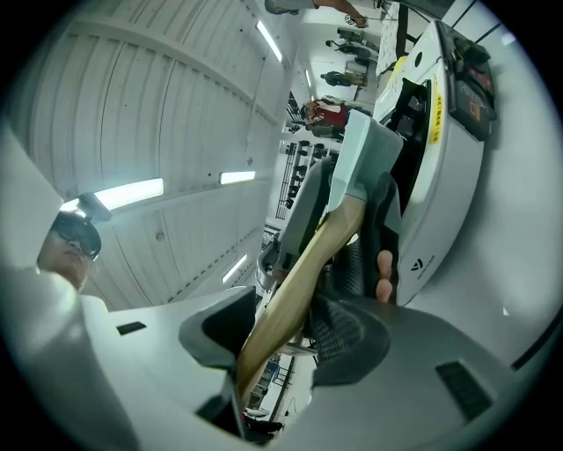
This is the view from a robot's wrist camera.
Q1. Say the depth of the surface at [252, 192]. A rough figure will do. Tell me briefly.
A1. Approximately 12 feet.

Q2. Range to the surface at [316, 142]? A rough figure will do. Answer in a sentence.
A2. It's roughly 9 feet from the lens.

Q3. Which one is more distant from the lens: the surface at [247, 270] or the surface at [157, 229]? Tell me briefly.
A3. Farther: the surface at [247, 270]

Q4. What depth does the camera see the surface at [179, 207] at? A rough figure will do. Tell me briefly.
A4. Around 6 feet.

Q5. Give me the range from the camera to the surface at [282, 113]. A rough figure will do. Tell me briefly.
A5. Roughly 10 feet from the viewpoint.

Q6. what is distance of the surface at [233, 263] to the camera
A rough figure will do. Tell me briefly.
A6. Approximately 12 feet.

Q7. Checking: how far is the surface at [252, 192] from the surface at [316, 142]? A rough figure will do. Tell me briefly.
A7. Roughly 7 feet in a straight line.

